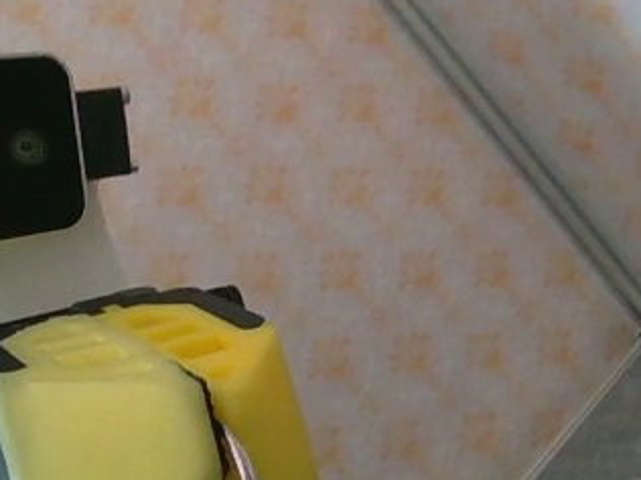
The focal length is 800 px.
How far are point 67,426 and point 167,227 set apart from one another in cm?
71.1

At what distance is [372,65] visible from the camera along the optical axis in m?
0.896

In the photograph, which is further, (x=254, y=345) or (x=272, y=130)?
(x=272, y=130)

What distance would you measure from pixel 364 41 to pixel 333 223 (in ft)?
0.691

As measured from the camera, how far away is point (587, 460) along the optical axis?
78.5cm

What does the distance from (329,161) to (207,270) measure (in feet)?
0.593

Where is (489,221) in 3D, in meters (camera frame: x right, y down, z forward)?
(0.197, -0.021, 0.930)

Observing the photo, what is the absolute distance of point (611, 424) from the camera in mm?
805

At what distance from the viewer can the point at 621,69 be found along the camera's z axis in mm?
748

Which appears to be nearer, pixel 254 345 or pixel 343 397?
pixel 254 345

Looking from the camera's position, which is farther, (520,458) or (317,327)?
(520,458)

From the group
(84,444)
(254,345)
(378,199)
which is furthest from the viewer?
(378,199)

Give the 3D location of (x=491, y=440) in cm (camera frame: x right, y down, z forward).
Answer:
(19.6, 23.0, 91.5)

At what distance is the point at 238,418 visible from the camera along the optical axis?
0.114 metres

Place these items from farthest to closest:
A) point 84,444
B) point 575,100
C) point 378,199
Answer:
point 378,199 > point 575,100 > point 84,444

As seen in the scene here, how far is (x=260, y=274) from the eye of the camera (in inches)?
33.20

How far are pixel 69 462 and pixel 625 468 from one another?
719mm

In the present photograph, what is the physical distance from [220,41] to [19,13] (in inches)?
8.07

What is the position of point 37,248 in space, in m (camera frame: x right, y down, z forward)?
(-0.067, 0.002, 0.186)

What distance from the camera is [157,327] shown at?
0.152m

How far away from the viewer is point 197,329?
15.0 centimetres

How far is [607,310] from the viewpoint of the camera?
0.971 meters

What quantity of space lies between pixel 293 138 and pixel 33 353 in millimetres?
739
